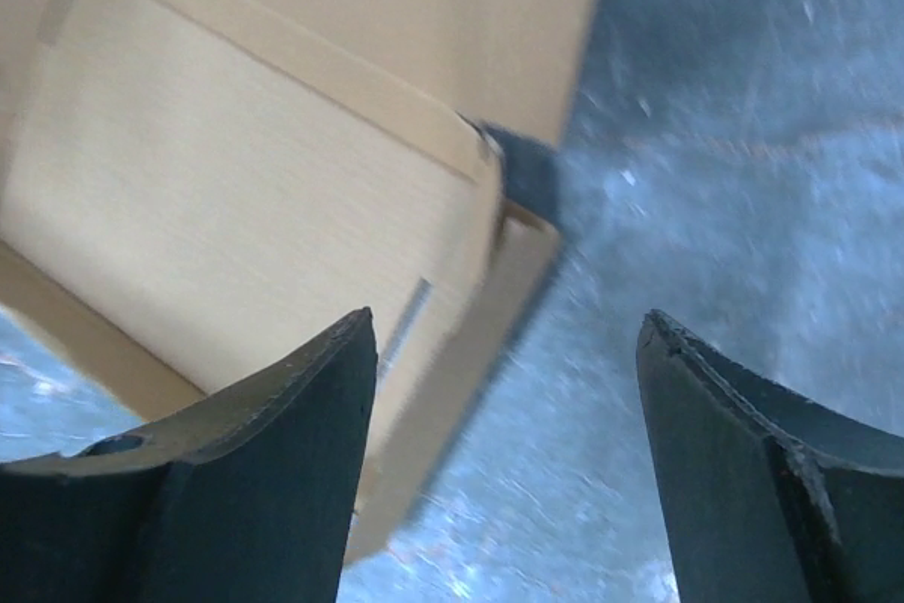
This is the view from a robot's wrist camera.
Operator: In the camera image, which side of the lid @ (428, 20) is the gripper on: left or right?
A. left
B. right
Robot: B
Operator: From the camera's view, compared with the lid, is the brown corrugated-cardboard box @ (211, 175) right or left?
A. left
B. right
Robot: A
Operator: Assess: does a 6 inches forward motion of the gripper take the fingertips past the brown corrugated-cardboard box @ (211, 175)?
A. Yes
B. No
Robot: A
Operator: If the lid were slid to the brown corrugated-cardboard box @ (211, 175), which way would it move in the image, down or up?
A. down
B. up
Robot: A
